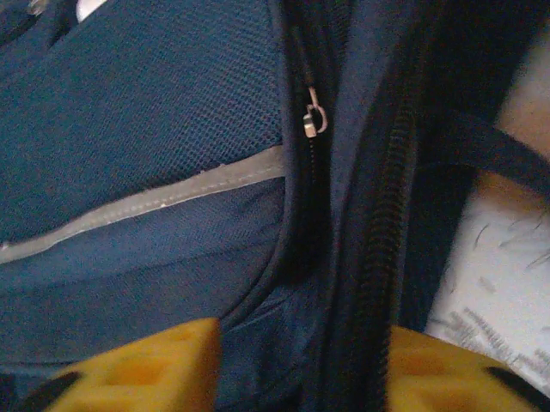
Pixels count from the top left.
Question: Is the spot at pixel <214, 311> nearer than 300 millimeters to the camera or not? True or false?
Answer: true

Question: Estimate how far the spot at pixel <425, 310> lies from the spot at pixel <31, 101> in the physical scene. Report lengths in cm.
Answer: 24.2 centimeters

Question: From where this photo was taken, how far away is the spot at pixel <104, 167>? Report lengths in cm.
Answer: 17.3 centimeters

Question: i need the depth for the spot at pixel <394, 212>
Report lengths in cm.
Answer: 8.5 centimeters

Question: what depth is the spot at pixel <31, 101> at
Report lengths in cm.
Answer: 19.4 centimeters

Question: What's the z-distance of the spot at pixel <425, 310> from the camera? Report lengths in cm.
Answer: 15.2 centimeters

